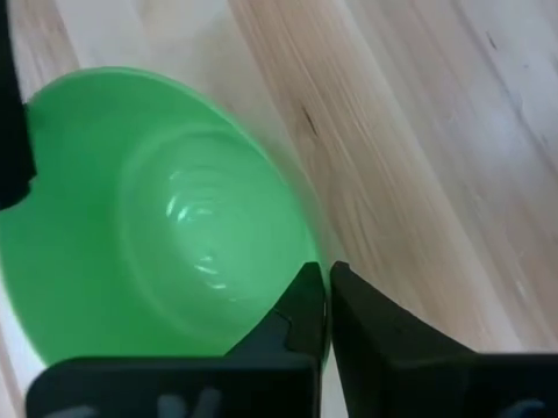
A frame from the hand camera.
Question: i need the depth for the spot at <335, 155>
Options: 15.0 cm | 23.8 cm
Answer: 15.0 cm

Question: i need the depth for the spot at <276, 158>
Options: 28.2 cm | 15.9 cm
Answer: 15.9 cm

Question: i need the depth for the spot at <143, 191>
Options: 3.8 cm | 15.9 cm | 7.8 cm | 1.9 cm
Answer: 15.9 cm

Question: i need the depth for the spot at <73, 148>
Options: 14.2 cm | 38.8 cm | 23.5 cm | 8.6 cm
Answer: 14.2 cm

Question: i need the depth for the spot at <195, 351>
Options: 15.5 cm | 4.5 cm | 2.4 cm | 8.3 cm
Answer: 15.5 cm

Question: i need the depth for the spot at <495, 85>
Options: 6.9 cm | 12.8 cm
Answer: 12.8 cm

